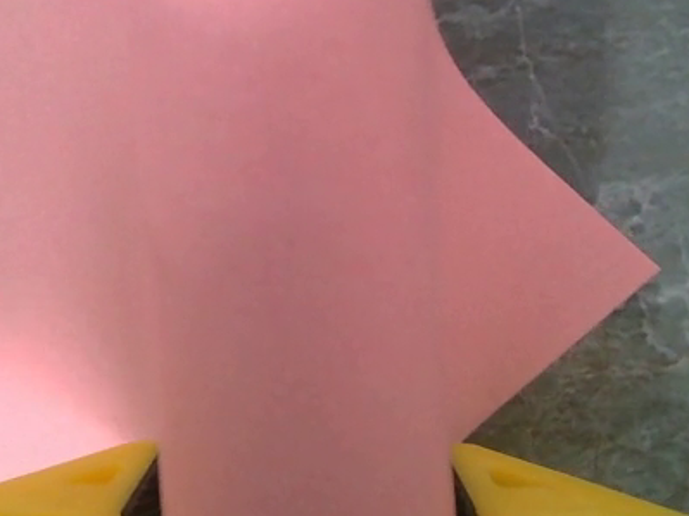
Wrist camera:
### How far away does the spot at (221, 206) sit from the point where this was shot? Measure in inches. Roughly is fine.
Maybe 3 inches.

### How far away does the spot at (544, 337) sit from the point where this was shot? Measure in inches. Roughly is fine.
Maybe 4 inches.

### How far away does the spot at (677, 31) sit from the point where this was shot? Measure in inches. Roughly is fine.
Maybe 3 inches.

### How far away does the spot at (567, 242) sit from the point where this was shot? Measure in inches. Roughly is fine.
Maybe 3 inches.

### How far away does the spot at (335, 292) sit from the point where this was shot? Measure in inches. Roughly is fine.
Maybe 3 inches.

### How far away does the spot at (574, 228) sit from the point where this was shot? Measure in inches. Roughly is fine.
Maybe 3 inches.

